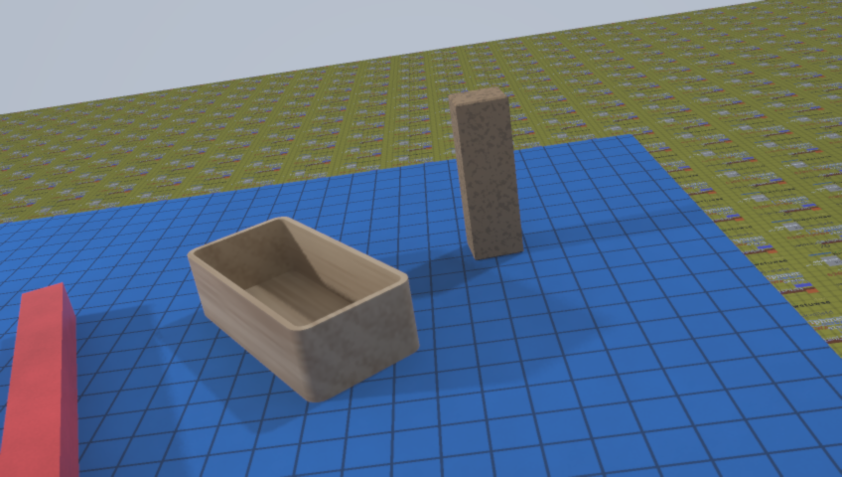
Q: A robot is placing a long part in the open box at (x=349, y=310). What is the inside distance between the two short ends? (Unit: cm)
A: 10
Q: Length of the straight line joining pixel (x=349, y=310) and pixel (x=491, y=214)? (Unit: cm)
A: 10
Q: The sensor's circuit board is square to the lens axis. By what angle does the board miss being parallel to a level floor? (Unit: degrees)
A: 66
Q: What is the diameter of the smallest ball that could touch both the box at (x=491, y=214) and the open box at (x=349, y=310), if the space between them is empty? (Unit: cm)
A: 6
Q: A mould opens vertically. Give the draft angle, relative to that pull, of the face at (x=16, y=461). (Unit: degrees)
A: 90
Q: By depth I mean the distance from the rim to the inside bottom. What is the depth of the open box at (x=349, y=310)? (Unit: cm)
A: 3
